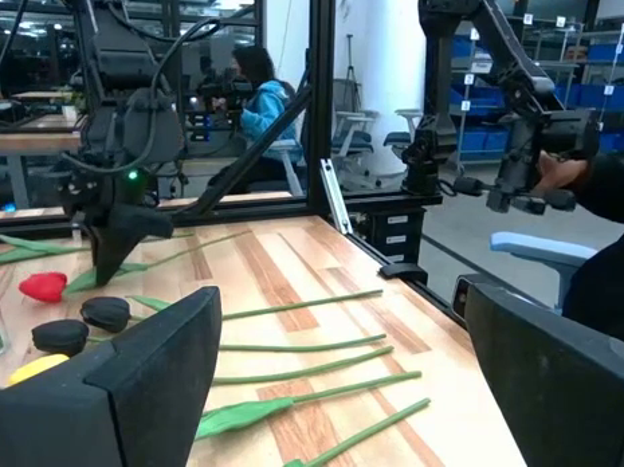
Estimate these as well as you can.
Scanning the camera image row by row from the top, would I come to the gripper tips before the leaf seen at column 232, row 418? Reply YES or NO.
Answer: YES.
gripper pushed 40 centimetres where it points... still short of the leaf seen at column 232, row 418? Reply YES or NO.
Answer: NO.
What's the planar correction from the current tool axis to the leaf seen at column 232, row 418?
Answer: Left by 2.8 inches, down by 7.9 inches.
